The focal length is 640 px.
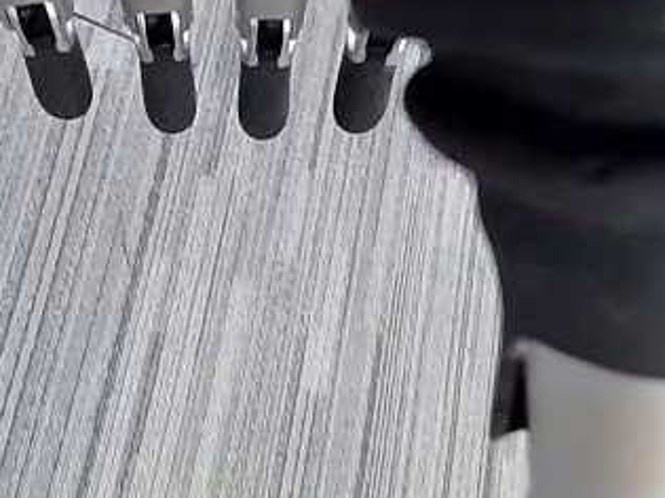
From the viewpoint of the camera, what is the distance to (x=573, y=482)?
14.8 centimetres

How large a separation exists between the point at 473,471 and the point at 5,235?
0.62 meters

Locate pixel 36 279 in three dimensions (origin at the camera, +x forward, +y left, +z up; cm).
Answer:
(53.9, 26.1, -2.7)

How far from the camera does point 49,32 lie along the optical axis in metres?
0.14

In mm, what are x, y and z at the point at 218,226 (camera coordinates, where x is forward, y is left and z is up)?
(644, 117, 23)

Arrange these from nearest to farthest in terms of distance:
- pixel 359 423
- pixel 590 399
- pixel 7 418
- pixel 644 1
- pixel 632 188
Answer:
pixel 644 1 < pixel 632 188 < pixel 590 399 < pixel 7 418 < pixel 359 423

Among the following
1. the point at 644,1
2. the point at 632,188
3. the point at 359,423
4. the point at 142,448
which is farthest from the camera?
the point at 359,423

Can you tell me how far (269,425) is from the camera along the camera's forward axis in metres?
0.66

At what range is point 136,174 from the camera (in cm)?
59.7

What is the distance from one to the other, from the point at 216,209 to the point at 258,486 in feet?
0.93

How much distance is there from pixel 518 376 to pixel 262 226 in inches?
21.63

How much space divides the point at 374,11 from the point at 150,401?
1.857 ft

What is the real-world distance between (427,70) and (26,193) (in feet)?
1.72

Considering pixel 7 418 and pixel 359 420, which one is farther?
pixel 359 420

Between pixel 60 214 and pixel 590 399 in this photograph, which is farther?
pixel 60 214

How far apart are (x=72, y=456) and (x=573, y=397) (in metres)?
0.52

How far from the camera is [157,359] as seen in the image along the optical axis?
0.60m

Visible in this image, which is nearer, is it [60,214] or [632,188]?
[632,188]

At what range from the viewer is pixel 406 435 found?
768mm

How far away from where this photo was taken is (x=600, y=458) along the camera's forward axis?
140 millimetres

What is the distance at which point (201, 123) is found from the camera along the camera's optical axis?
0.64 meters

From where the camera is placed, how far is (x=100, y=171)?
0.58 meters

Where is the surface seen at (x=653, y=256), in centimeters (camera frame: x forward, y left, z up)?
(10.3, -4.7, -0.1)
